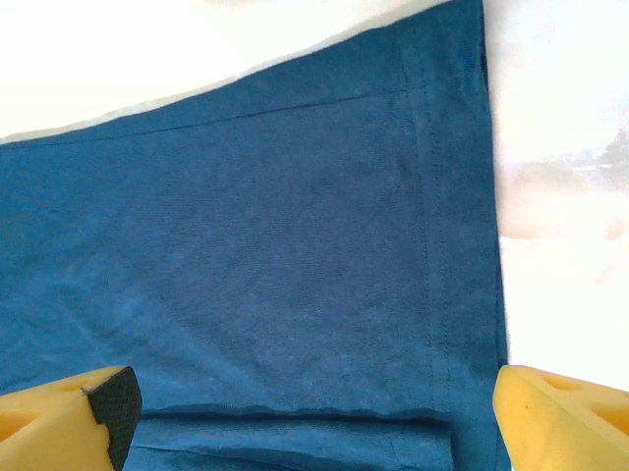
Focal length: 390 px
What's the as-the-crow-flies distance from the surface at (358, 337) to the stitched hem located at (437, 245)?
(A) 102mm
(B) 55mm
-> (B) 55mm
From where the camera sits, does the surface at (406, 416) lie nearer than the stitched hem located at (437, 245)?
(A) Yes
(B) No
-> (B) No
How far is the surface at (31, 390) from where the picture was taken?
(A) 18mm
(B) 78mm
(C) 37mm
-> (B) 78mm
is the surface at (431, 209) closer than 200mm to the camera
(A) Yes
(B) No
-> (A) Yes
